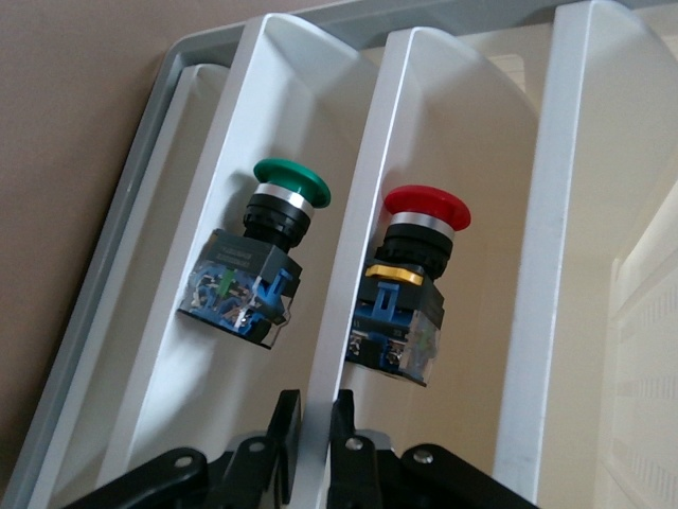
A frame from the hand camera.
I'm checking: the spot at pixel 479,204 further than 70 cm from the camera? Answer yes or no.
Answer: no
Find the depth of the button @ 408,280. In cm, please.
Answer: It's about 15.6 cm away.
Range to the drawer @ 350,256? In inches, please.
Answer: Its depth is about 6.2 in.
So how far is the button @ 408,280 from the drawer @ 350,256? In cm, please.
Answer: That's roughly 2.4 cm.
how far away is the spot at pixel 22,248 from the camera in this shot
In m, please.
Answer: Estimated at 0.191 m.
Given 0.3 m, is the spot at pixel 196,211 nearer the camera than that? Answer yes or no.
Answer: yes
